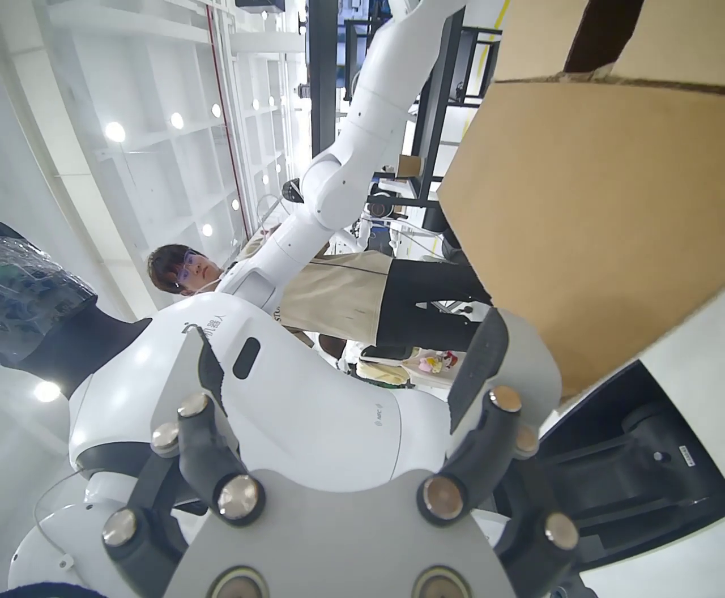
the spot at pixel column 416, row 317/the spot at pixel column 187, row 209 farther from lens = spot at pixel column 187, row 209
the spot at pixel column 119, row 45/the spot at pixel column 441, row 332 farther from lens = spot at pixel column 119, row 45
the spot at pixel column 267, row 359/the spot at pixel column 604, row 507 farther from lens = spot at pixel column 604, row 507
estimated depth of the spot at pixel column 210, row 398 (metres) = 0.077
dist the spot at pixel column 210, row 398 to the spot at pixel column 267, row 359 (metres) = 0.324
